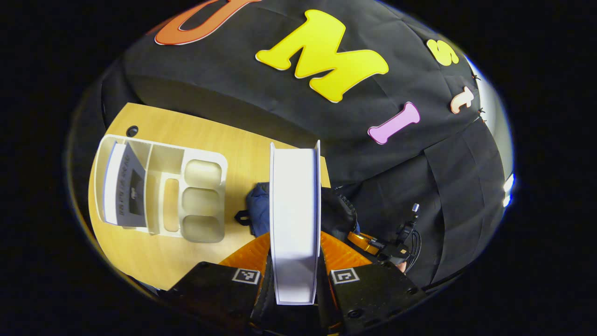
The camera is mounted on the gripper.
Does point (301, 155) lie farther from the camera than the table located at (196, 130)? No.
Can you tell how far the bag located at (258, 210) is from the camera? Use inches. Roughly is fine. 18
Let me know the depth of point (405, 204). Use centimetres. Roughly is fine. 76
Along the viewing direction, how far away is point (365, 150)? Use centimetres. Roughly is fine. 73
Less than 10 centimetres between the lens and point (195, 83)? No.
